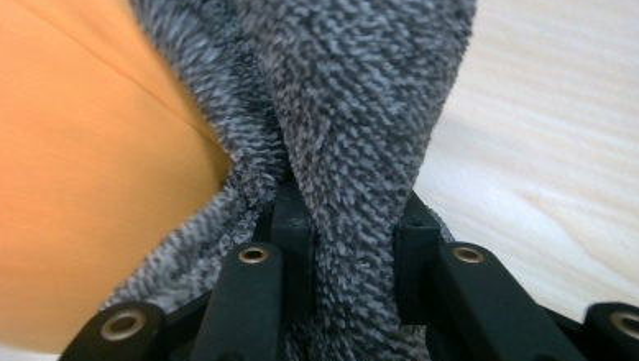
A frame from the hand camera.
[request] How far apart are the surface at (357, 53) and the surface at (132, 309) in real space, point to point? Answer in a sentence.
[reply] As the crow flies, the surface at (357, 53) to the surface at (132, 309) is 62 millimetres.
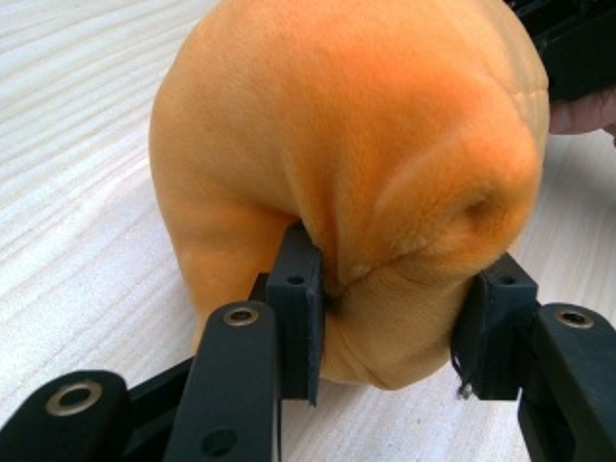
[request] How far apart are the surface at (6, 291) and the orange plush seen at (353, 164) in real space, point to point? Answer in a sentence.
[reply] As the crow flies, the surface at (6, 291) to the orange plush seen at (353, 164) is 136 millimetres.
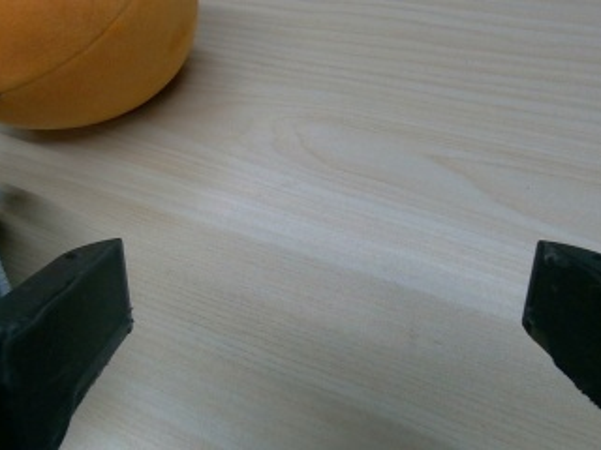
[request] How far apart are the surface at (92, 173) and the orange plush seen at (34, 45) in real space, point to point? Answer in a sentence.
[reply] As the crow flies, the surface at (92, 173) to the orange plush seen at (34, 45) is 68 millimetres.
